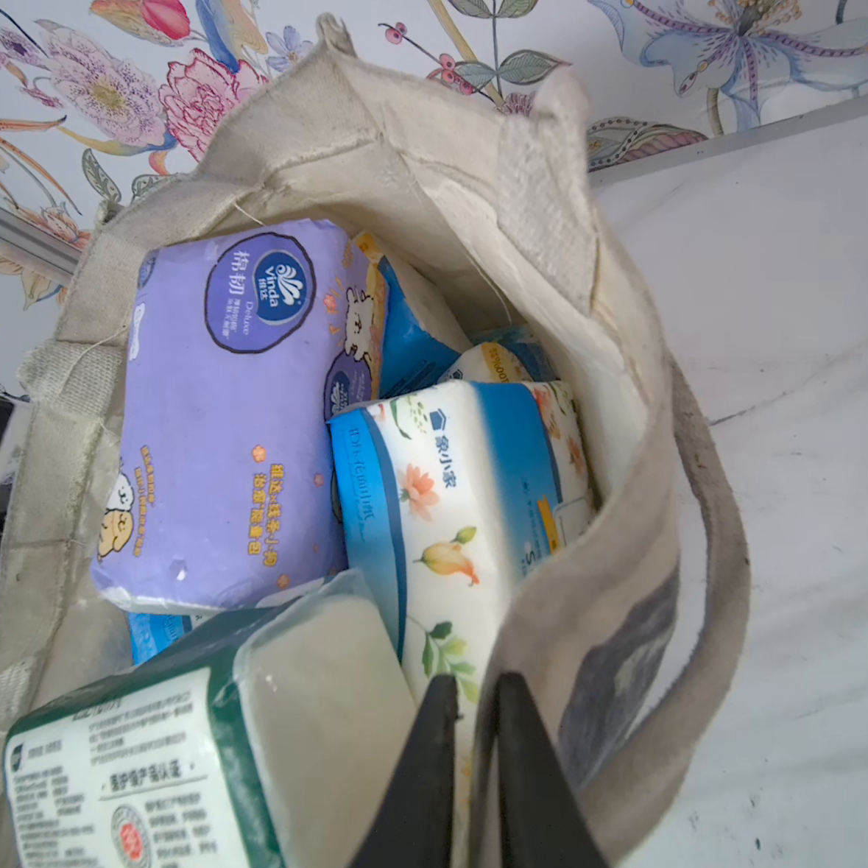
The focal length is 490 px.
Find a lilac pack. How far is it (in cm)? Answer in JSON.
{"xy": [260, 308], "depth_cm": 18.1}
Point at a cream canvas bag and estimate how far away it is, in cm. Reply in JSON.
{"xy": [358, 145], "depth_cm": 17.2}
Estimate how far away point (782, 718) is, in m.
0.282
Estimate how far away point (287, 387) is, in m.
0.173
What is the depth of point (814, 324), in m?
0.334
